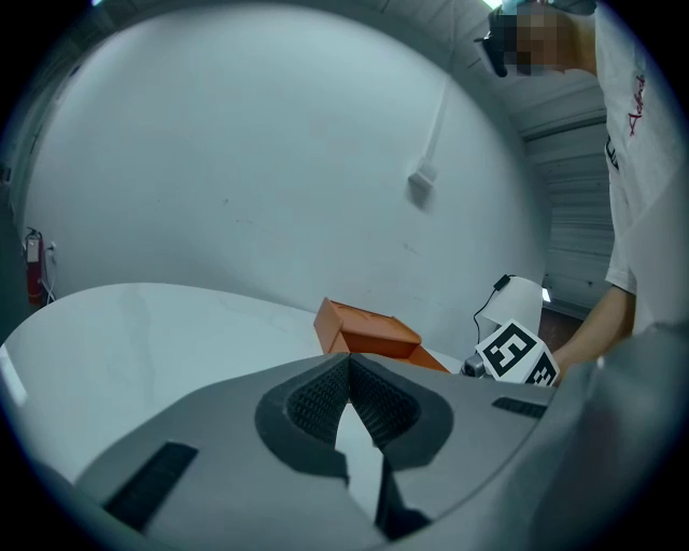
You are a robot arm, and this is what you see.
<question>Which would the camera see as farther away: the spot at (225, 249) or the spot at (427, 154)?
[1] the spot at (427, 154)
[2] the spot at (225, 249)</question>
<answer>[1] the spot at (427, 154)</answer>
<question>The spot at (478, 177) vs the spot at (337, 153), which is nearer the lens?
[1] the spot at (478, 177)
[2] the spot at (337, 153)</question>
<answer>[2] the spot at (337, 153)</answer>
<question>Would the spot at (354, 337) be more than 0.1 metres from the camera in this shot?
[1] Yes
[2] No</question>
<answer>[1] Yes</answer>
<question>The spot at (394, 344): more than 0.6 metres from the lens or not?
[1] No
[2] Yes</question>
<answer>[1] No</answer>
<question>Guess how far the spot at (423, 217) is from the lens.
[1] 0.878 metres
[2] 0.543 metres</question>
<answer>[2] 0.543 metres</answer>
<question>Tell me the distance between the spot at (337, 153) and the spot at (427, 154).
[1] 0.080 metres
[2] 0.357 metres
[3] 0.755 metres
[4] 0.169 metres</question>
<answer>[2] 0.357 metres</answer>
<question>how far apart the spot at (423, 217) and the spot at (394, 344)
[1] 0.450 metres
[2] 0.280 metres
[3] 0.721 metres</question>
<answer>[1] 0.450 metres</answer>
